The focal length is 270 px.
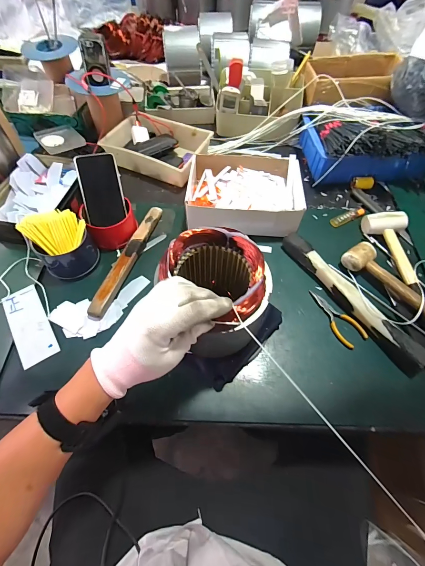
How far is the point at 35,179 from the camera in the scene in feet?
2.048

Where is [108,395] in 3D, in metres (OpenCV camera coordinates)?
(-0.112, 0.122, 0.292)

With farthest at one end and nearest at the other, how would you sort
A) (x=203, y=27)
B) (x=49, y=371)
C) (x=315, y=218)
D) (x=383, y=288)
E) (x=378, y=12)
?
(x=378, y=12)
(x=203, y=27)
(x=315, y=218)
(x=383, y=288)
(x=49, y=371)

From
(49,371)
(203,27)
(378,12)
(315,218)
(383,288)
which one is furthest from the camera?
(378,12)

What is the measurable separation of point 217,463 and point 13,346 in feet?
2.712

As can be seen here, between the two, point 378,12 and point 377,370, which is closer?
point 377,370

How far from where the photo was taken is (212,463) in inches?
38.74

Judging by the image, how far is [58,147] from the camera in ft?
2.277

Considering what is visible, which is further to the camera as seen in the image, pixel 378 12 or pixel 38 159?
pixel 378 12

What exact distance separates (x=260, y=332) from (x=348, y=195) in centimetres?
45.4

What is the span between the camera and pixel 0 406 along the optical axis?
414mm

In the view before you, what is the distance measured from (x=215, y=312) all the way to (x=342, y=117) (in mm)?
673

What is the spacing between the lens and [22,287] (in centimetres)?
51.5

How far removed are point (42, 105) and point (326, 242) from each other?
79.9 cm

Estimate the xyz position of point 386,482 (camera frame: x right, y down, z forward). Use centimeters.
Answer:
(47.2, 54.2, 73.7)

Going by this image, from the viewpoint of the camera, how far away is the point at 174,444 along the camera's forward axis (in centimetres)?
106.4

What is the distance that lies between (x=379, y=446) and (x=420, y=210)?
64.9 cm

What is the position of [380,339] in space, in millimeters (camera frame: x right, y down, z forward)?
(289, 97, 465)

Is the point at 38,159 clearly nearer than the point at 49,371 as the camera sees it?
No

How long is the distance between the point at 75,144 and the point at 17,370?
56.7 centimetres

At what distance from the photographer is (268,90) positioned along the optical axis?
0.745 metres

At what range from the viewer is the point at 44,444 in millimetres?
275

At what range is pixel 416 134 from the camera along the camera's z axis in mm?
608
